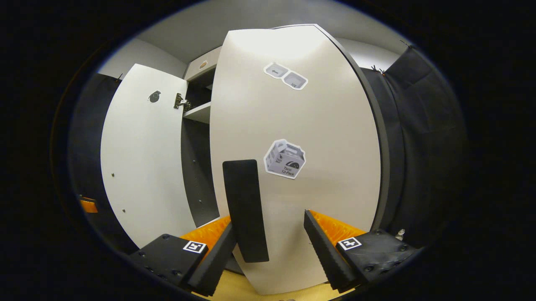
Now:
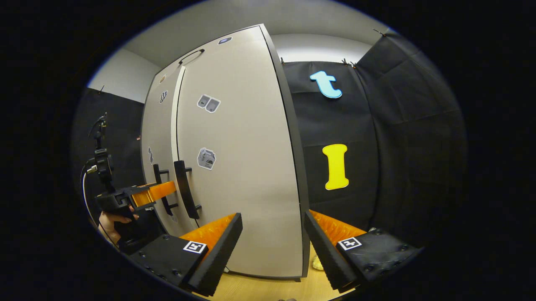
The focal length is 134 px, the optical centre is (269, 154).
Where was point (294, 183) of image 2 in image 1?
[379, 186]
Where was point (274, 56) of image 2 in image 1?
[350, 59]
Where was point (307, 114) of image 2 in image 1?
hidden
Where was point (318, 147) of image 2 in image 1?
hidden
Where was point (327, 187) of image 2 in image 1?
hidden
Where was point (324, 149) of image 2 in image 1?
hidden
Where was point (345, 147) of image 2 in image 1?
hidden
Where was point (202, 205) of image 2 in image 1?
[268, 214]
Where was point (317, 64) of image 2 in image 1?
hidden
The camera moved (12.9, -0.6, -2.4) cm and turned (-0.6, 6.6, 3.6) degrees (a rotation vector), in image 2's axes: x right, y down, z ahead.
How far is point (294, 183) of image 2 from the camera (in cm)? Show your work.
In image 1: (379, 186)
Lens distortion: too large to triangulate
Depth: about 21.0 cm
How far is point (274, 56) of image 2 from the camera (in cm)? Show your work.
In image 1: (350, 59)
Lens distortion: too large to triangulate
Depth: about 21.4 cm
